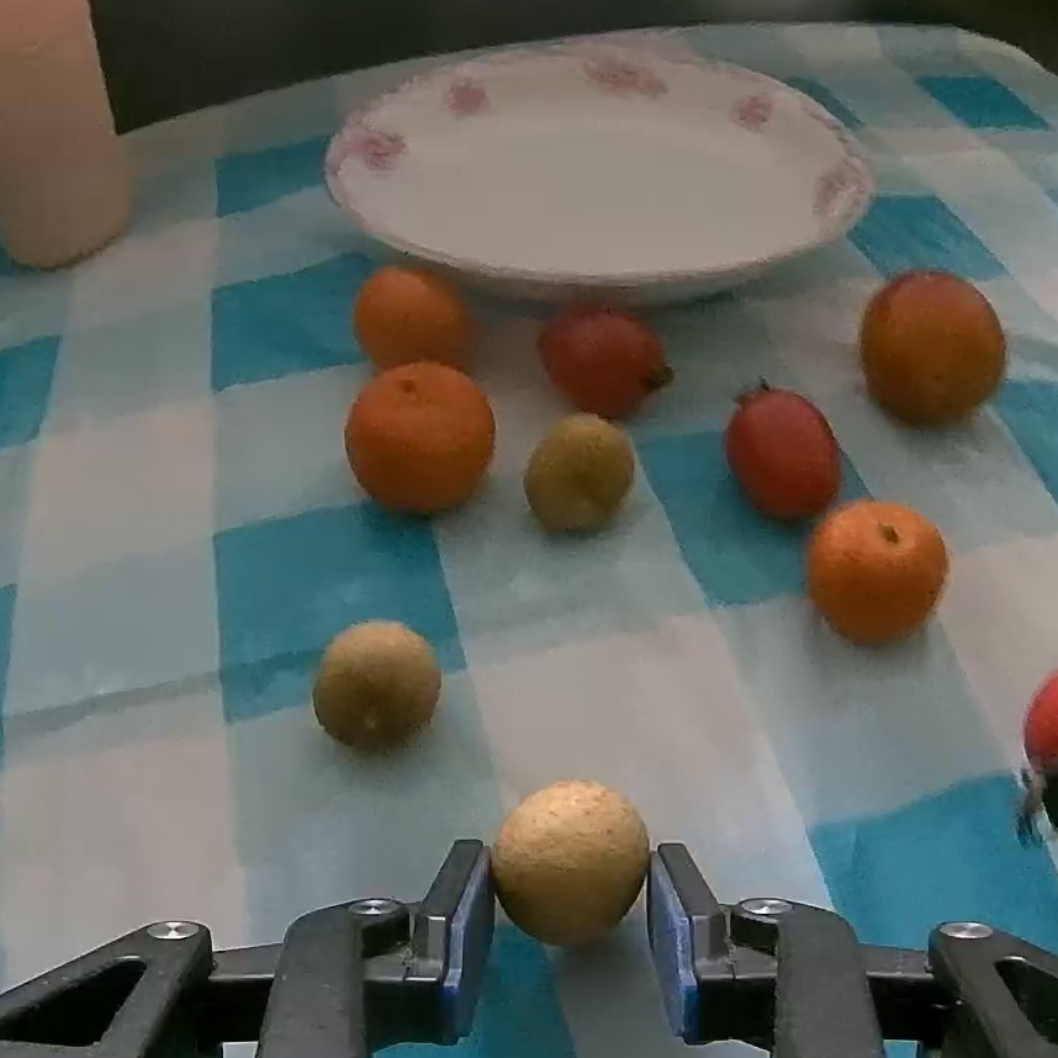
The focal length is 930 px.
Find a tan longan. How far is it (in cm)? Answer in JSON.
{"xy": [570, 861], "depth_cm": 13.7}
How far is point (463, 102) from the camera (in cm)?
29.7
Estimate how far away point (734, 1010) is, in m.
0.101
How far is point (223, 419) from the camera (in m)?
0.231
